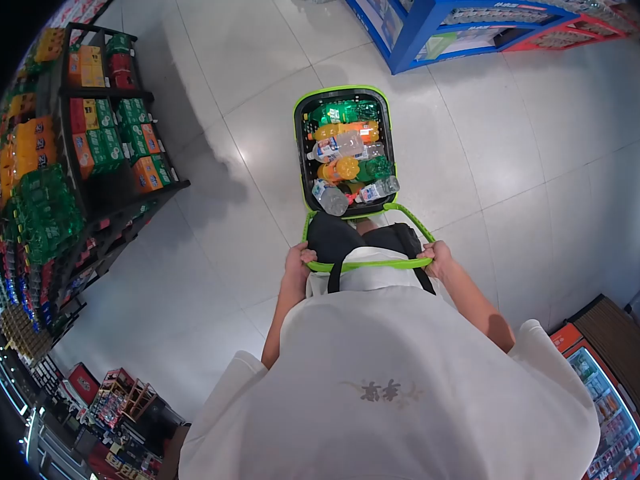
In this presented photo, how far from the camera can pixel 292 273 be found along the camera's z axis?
1.776 feet

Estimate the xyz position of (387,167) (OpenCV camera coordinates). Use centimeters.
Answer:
(24.5, -27.0, 86.4)

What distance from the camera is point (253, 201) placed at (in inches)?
58.04

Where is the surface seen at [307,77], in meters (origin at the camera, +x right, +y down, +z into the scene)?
(-0.093, -0.898, 1.151)

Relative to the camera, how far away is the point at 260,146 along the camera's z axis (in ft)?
4.40

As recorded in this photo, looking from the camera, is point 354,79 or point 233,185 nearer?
point 354,79

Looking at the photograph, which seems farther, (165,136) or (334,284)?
(165,136)

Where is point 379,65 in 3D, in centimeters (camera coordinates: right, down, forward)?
(28.4, -94.8, 106.0)

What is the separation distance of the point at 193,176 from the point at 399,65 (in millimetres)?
1357

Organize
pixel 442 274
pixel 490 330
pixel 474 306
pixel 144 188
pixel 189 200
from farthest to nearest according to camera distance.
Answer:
pixel 189 200 > pixel 144 188 > pixel 442 274 > pixel 474 306 > pixel 490 330

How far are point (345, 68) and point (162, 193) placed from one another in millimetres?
1298

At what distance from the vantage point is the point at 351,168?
855 millimetres

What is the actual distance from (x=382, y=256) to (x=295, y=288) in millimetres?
214

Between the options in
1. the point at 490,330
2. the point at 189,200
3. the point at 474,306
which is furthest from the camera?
the point at 189,200

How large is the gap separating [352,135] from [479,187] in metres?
0.90

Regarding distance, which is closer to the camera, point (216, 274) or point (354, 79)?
point (354, 79)

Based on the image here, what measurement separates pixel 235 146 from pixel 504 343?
59.64 inches

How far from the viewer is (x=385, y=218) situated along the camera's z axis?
1.41m

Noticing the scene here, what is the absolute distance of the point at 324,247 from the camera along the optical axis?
0.60 m

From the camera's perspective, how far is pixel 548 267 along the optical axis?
4.214 ft

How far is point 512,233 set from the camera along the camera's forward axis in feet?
4.19

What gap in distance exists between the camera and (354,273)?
0.47 m

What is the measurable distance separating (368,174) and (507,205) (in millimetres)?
1042
